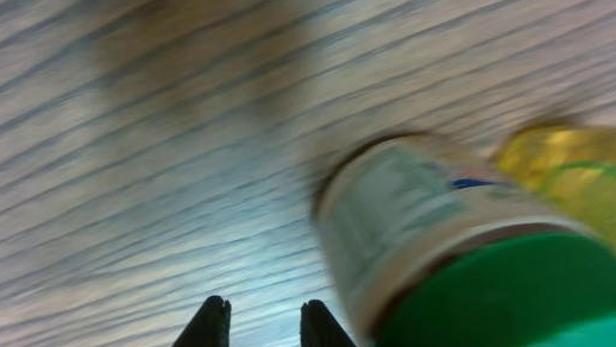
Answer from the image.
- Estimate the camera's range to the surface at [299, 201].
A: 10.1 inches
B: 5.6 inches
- B
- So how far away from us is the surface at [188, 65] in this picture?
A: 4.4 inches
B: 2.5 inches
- A
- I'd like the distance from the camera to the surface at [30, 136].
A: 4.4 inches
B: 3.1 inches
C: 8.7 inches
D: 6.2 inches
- A
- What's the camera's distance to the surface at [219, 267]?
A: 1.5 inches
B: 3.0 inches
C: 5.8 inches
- C
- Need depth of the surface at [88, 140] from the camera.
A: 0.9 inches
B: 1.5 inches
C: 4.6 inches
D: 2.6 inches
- C
